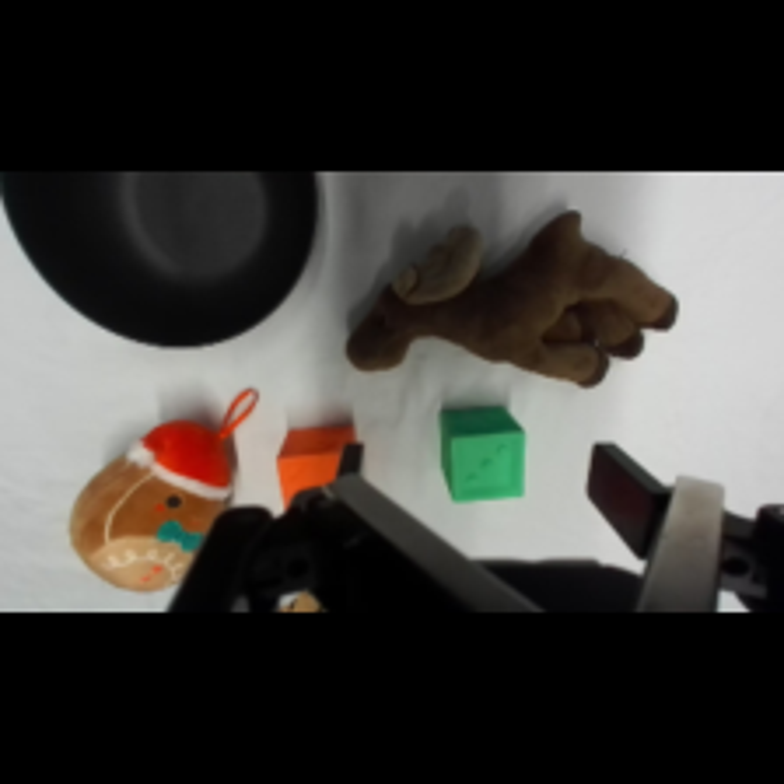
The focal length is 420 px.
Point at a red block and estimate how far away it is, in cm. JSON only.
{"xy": [316, 460], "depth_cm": 30.9}
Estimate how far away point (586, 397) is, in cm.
36.0
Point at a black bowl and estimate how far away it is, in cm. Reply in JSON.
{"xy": [166, 246], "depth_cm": 30.0}
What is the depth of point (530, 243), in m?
0.29
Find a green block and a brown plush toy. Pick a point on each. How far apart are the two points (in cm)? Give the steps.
Green block: pixel (481, 453), depth ~ 31.7 cm
Brown plush toy: pixel (516, 306), depth ~ 27.9 cm
Gap across the image ~ 10.3 cm
Depth gap = 31.7 - 27.9 = 3.8 cm
Total distance = sqrt(gap across the image**2 + depth gap**2) = sqrt(10.3**2 + 3.8**2) = 11.0 cm
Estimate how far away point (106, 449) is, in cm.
34.7
